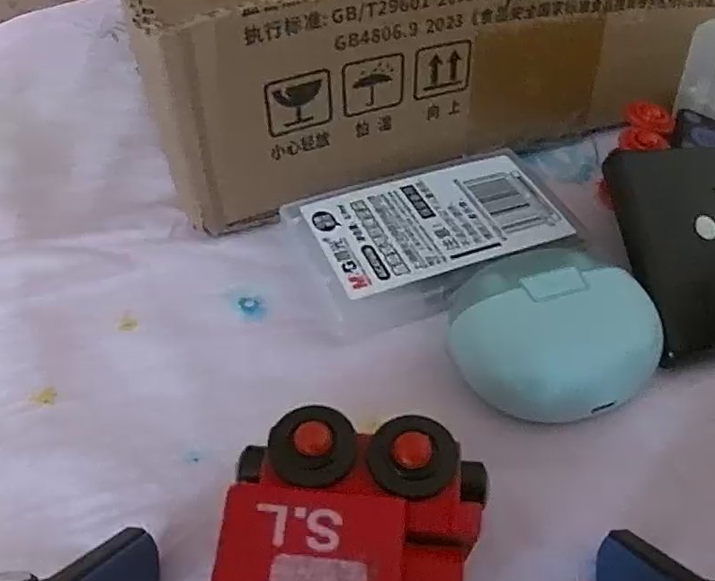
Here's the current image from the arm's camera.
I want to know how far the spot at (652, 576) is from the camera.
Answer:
10.2 centimetres
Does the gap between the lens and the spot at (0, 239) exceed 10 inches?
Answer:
nope
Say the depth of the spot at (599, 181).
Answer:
23.6 centimetres
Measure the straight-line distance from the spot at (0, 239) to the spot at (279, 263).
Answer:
10.4 centimetres
